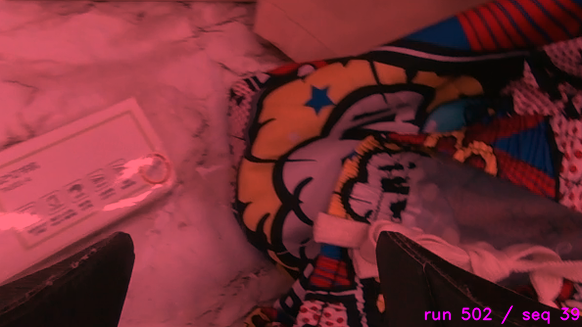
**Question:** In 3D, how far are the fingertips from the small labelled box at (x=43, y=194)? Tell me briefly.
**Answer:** That's about 120 millimeters.

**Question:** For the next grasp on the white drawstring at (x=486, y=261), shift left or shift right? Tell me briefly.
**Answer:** That's right.

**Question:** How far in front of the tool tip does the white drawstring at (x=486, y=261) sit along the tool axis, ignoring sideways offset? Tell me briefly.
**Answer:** Approximately 17 millimeters.

